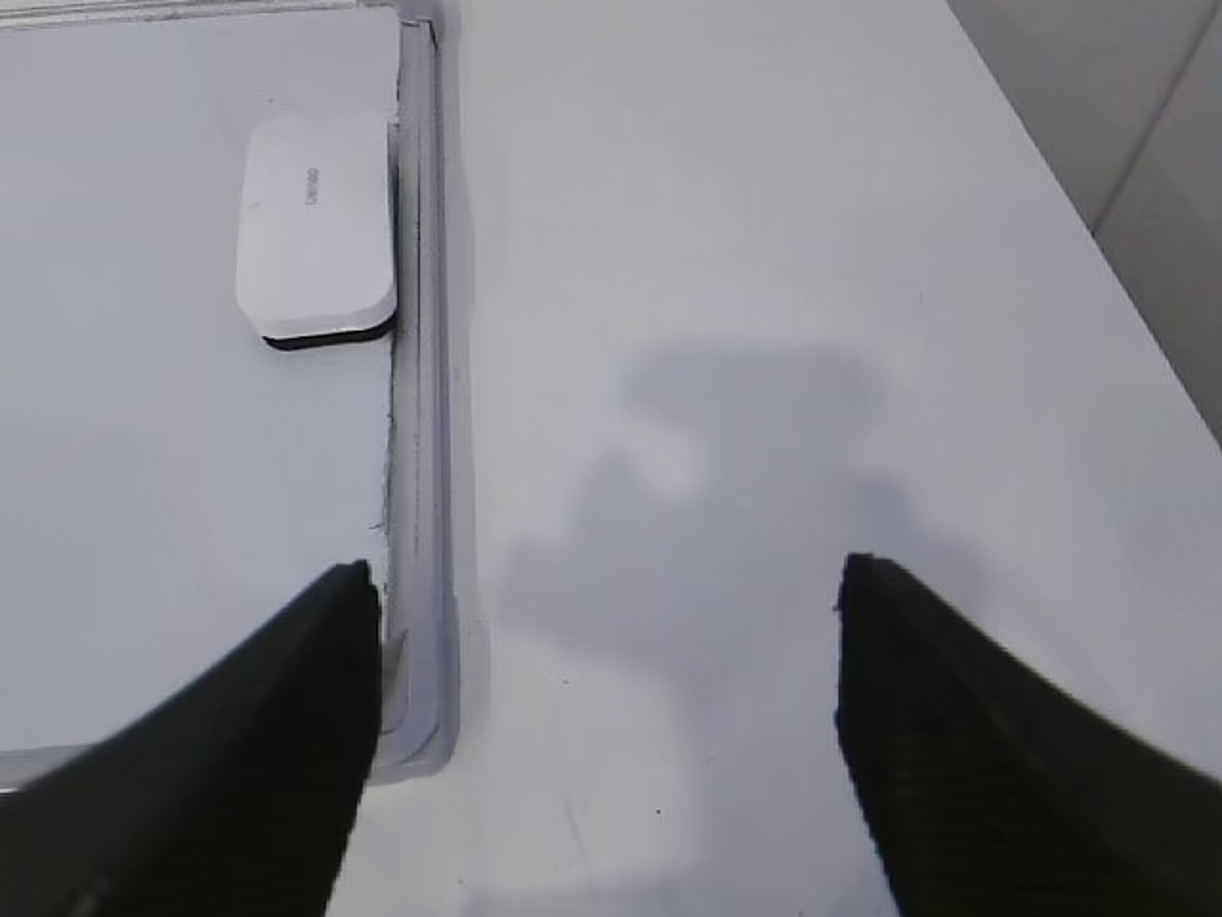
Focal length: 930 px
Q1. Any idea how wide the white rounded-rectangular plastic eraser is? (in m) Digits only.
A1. 0.063

